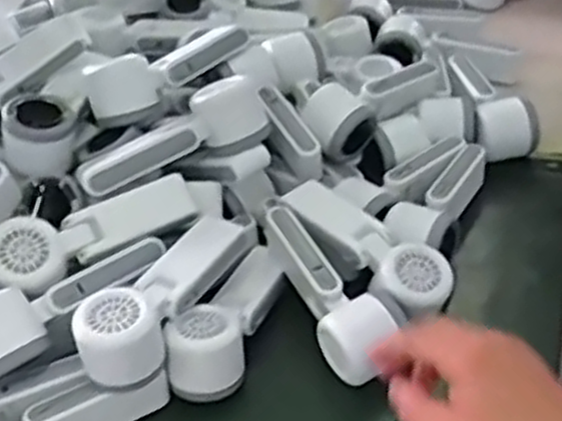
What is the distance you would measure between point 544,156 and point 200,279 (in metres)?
0.407

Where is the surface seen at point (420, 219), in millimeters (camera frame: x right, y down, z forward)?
(117, 8, 661)

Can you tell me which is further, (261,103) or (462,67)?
(462,67)

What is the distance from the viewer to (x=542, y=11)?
1003 millimetres

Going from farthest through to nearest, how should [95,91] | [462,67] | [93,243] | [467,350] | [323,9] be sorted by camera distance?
[323,9] > [462,67] > [95,91] > [93,243] > [467,350]

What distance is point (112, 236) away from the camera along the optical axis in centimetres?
63.7

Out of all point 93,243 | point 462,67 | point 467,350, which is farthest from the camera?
point 462,67

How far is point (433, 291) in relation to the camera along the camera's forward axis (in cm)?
60.2

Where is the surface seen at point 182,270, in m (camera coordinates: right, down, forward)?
(-0.074, 0.046, 0.602)

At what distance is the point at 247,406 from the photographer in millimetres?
598

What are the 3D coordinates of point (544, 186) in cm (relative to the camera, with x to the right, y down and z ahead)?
(25.6, -2.3, 76.2)

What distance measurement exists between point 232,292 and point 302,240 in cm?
7.1

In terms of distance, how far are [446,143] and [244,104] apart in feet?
0.661

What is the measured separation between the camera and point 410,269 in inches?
23.86

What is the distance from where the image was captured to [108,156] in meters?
0.668

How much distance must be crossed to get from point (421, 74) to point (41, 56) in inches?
14.49

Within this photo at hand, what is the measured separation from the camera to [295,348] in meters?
0.616

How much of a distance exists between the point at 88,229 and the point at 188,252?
8.4 cm

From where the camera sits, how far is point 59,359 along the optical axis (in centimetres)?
58.3

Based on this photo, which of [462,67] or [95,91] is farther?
[462,67]

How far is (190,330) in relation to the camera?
582mm

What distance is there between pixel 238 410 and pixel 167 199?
18.3 centimetres
